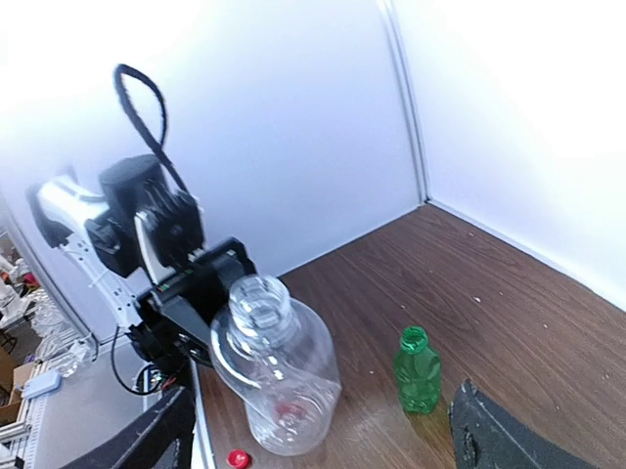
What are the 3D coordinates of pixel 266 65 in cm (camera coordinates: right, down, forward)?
(-11.1, -36.3, 65.7)

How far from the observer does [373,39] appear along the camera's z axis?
72.5cm

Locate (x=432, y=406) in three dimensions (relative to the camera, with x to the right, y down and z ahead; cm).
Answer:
(16.0, 24.2, 39.9)

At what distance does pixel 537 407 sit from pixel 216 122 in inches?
30.46

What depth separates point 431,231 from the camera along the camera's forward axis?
78.2 cm

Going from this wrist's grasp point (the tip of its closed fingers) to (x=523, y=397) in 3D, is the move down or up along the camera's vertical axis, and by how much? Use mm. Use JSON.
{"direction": "down", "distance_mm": 180}

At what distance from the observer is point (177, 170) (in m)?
0.662

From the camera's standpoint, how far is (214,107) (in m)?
0.647

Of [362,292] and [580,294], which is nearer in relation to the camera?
[580,294]

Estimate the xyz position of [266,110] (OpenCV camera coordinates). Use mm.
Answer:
(-113, -268, 695)

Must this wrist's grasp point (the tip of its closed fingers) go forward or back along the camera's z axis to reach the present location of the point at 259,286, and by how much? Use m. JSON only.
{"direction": "forward", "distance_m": 0.067}

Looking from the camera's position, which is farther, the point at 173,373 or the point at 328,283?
the point at 328,283

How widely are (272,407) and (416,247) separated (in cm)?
64.0

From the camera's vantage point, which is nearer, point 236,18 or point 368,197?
point 236,18

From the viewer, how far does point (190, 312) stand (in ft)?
0.692

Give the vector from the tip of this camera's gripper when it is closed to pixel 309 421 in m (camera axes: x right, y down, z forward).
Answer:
(-0.006, 0.050, 0.072)

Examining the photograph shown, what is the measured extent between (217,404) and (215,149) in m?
0.512

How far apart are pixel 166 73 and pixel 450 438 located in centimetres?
80.3

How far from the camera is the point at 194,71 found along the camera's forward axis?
60.1cm

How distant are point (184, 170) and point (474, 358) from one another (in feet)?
2.170

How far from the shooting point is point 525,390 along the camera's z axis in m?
0.376

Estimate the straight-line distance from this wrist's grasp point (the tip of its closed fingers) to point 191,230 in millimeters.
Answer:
147

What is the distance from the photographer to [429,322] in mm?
547

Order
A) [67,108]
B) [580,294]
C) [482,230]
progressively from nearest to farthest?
[580,294]
[67,108]
[482,230]

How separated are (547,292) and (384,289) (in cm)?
32.5

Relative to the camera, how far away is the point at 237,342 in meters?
0.152

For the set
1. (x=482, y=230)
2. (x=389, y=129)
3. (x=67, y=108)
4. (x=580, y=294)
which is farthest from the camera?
(x=389, y=129)
